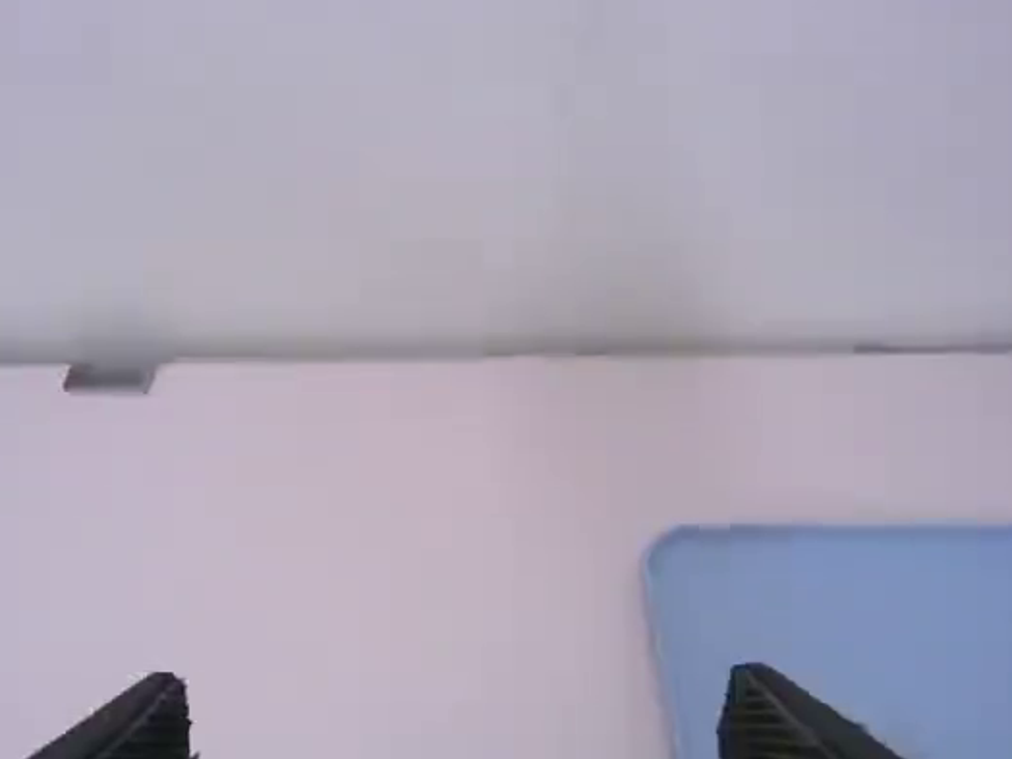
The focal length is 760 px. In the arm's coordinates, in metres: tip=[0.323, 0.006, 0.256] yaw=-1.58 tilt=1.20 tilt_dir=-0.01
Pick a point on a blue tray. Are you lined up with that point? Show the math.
Blue tray: pixel (929, 632)
Spot straight below the gripper: below the picture
Gap right in the picture ≈ 0.261 m
Gap up in the picture ≈ 0.164 m
Picture right, in the arm's axes = (cos(yaw), sin(yaw)) = (cos(-1.58), sin(-1.58)) = (-0.009, -1.000)
Picture up, in the arm's axes = (-sin(yaw), cos(yaw)) = (1.000, -0.009)
Move = gap right * picture right + gap up * picture up = 0.261 * (-0.009, -1.000) + 0.164 * (1.000, -0.009) = (0.162, -0.262) m
Target = tip + move = (0.323, 0.006) + (0.162, -0.262) = (0.485, -0.256) m
Distance to move = sqrt(0.162^2 + (-0.262)^2) = 0.308 m
Lined up (within 0.02 m)? 0.308 >= 0.02, so no
